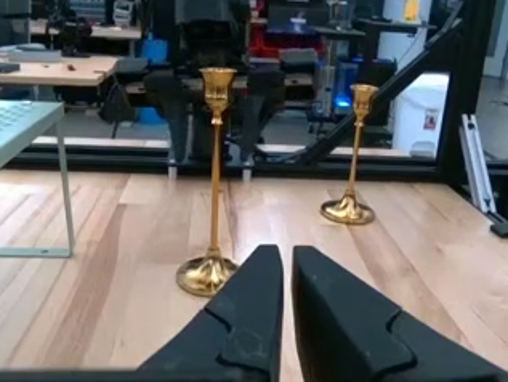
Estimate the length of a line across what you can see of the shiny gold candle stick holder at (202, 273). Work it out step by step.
Physical size ≈ 19.8 cm
Edge pixels: (203, 296), (230, 70)
Apparent size = √((230 - 203)² + (296 - 70)²) = 228 px
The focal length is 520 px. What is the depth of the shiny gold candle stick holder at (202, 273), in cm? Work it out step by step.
Depth = focal length · physical size / apparent size = 520 · 19.8 / 228 = 45.2 cm
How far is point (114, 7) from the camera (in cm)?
314.7
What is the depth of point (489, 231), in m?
0.629
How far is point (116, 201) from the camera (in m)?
0.648
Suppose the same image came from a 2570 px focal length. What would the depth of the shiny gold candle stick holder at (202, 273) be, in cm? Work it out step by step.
Depth = focal length · physical size / apparent size = 2570 · 19.8 / 228 = 223.2 cm
